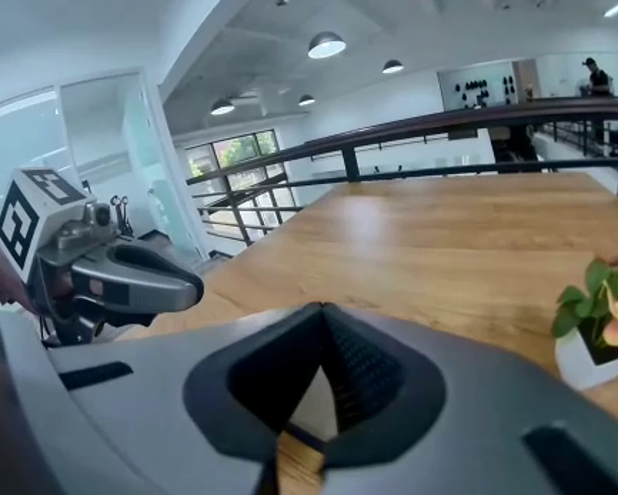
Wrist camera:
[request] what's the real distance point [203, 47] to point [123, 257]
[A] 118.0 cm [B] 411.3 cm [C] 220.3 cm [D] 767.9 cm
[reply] [C] 220.3 cm
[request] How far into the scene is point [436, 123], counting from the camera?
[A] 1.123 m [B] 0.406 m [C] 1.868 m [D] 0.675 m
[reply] [D] 0.675 m
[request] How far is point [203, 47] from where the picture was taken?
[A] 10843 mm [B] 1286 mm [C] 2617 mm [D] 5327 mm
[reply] [B] 1286 mm
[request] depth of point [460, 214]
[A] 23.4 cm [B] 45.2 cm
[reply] [B] 45.2 cm
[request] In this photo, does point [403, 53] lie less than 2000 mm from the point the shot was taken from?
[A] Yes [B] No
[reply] [B] No
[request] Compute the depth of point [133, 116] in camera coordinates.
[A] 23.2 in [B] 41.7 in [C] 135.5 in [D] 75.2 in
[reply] [D] 75.2 in
